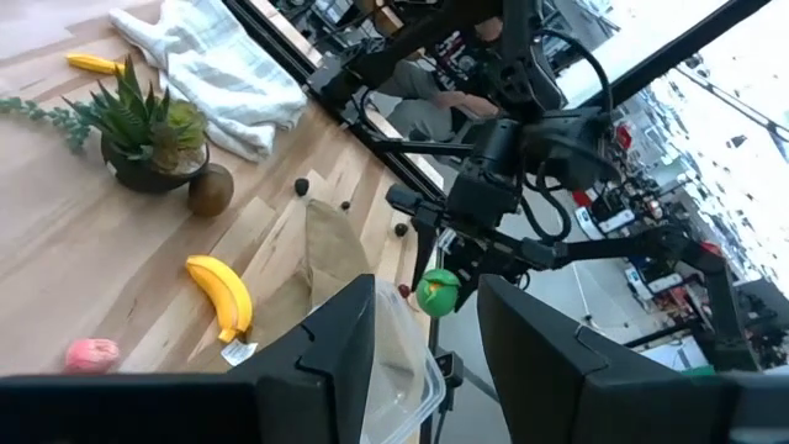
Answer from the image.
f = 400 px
1. Which way must you shift to be aligned with the banana located at column 215, row 276: left or right? Answer in a sentence.
Pretty sure it's left.
2. How much lateral travel brings the tool tip in line with the brown kiwi? Roughly is fine. Tell me briefly.
Looks like 222 mm to the left.
3. how far ahead along the gripper direction is the brown kiwi
Roughly is fine. Tell me briefly.
Roughly 346 mm ahead of the tips.
